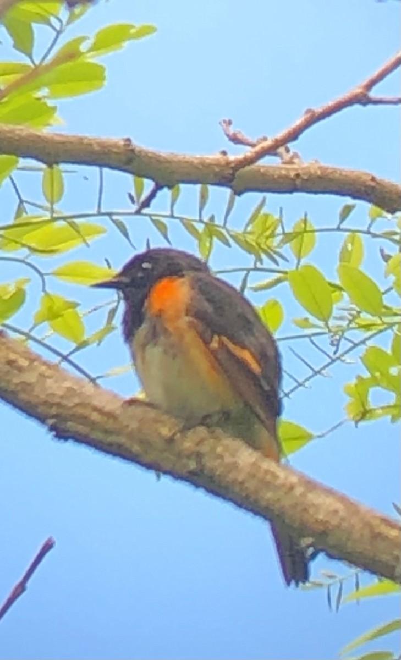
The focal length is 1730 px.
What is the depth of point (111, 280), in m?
0.60
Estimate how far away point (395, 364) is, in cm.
57.2
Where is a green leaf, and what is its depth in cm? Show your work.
Position in the image: (63, 236)
Opposite edges: (26, 241), (105, 230)
Apparent size = sqrt((105 - 26)**2 + (241 - 230)**2) = 80 px
Physical size ~ 2.6 cm
Depth = focal length * physical size / apparent size = 1730 * 2.6 / 80 = 56.2 cm
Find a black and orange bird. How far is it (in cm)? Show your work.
Position in the image: (206, 359)
Opposite edges: (145, 253), (306, 581)
Apparent size = sqrt((306 - 145)**2 + (581 - 253)**2) = 365 px
Physical size ~ 12.2 cm
Depth = focal length * physical size / apparent size = 1730 * 12.2 / 365 = 57.8 cm
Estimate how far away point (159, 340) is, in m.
0.58
